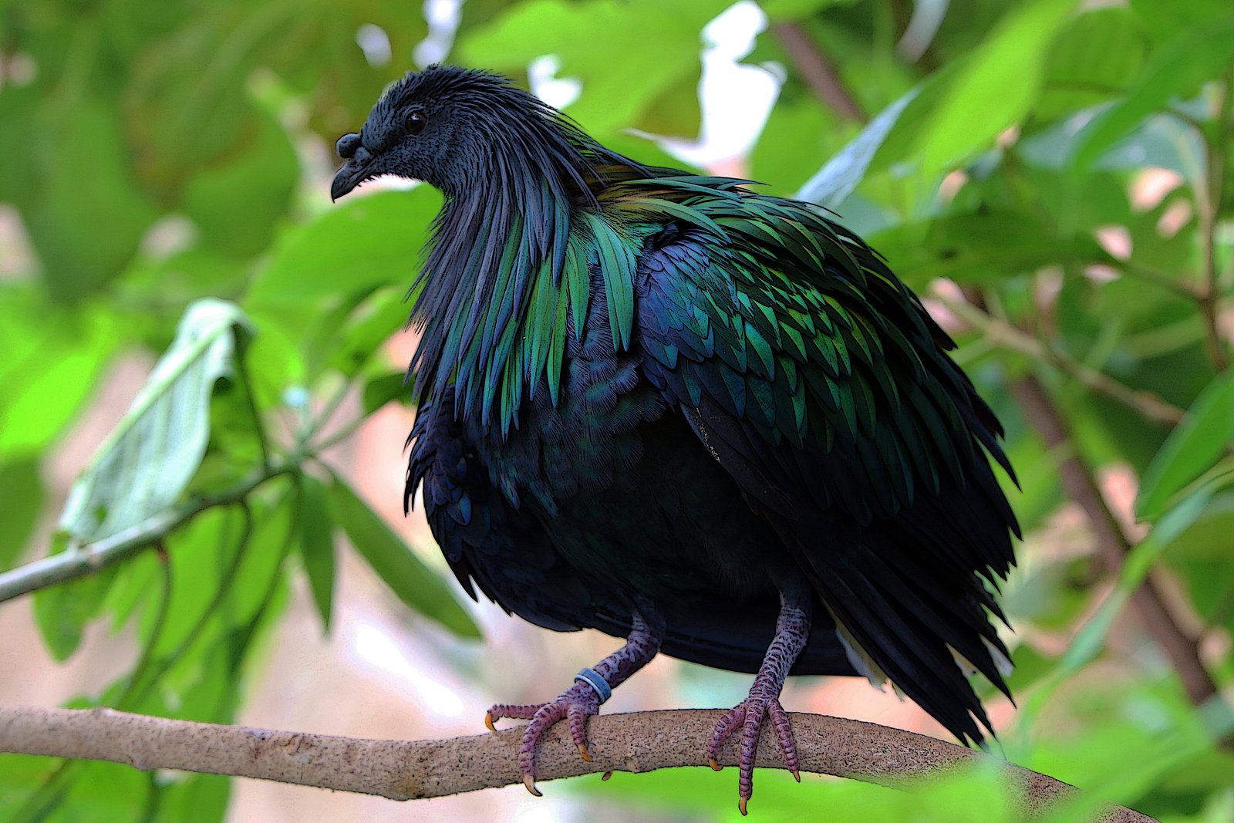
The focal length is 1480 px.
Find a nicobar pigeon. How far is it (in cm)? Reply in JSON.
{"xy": [682, 417], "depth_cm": 49.2}
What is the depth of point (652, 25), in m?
0.738
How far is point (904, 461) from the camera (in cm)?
51.7
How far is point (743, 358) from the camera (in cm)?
48.5
